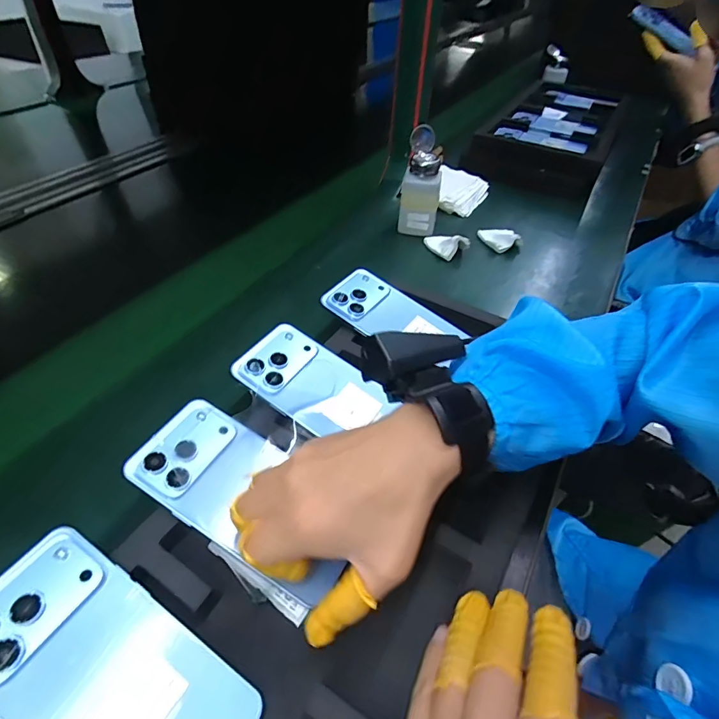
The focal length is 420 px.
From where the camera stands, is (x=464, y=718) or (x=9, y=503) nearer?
(x=464, y=718)

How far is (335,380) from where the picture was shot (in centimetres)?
36.8

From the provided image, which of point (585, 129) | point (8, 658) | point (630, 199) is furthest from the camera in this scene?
point (585, 129)

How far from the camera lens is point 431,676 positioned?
0.203 metres

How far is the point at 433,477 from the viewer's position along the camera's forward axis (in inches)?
9.31

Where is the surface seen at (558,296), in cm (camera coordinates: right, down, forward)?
(23.9, -7.6, 51.0)

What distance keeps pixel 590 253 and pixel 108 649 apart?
2.181 feet

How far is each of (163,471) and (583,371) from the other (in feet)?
0.929

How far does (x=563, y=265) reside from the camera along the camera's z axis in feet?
1.858

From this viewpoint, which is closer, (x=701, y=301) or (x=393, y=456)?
(x=393, y=456)

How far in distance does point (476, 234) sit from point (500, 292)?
0.137m

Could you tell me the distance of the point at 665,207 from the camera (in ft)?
3.782

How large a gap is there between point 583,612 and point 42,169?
2.496 meters

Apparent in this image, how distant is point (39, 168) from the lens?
6.279 feet

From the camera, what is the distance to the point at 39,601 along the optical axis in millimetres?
238

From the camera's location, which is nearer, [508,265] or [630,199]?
[508,265]

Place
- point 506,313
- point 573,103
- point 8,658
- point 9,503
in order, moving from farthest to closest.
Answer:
point 573,103 > point 506,313 > point 9,503 > point 8,658

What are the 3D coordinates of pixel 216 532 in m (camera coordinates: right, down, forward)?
(-0.095, 0.114, 0.280)

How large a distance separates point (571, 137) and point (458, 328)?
56.0cm

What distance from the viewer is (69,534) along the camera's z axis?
26.0cm

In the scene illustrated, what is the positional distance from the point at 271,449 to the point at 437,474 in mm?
137

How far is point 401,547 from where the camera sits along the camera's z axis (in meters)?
0.226

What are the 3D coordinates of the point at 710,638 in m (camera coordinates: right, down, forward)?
(0.179, 0.143, 0.216)
